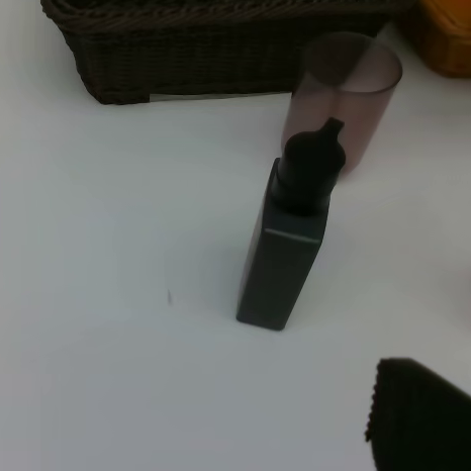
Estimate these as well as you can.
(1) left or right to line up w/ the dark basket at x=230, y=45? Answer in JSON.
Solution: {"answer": "right"}
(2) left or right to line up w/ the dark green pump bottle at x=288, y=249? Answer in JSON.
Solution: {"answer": "right"}
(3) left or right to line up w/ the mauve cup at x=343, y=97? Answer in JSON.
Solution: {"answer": "right"}
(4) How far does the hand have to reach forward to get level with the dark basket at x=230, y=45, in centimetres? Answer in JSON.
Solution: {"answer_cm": 39.9}
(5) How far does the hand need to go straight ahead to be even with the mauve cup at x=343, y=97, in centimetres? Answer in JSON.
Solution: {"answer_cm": 32.2}
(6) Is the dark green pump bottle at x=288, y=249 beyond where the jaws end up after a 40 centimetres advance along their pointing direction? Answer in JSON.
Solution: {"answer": false}
